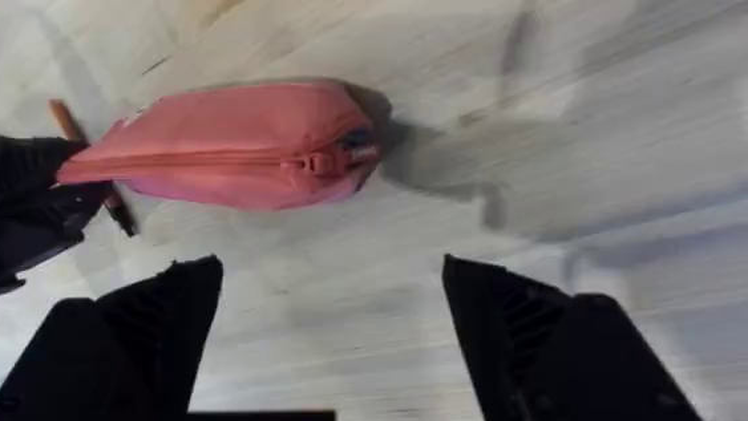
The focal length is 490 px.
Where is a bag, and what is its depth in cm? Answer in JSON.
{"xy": [259, 146], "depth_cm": 27.3}
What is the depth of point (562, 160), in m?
0.28
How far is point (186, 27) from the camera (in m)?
0.37
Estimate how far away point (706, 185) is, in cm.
25.7
